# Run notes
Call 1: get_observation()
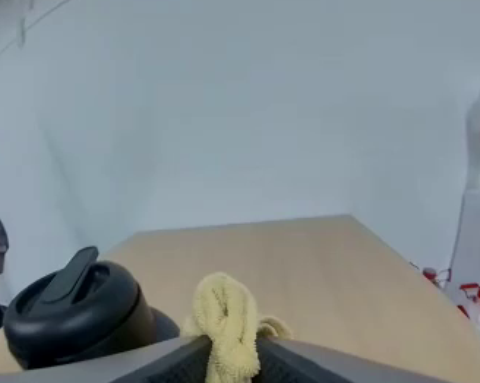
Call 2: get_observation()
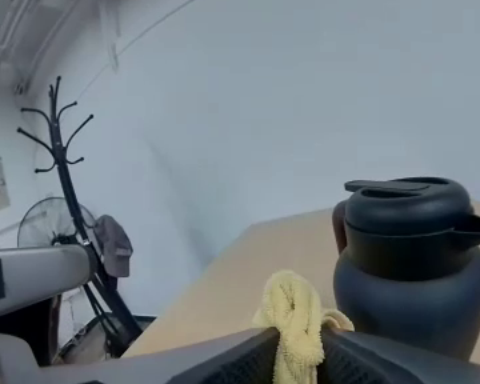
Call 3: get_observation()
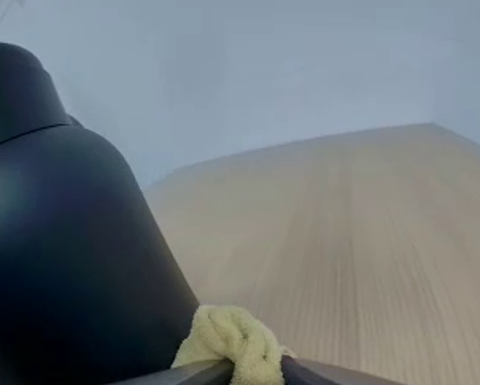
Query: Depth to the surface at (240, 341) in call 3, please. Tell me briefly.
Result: Close to 98 millimetres.
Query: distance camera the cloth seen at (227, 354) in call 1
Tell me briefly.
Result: 90 millimetres, roughly.
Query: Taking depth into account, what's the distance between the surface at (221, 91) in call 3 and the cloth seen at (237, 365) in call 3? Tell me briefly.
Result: My estimate is 1027 millimetres.
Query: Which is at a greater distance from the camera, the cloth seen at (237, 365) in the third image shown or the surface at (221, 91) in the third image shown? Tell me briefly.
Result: I think the surface at (221, 91) in the third image shown.
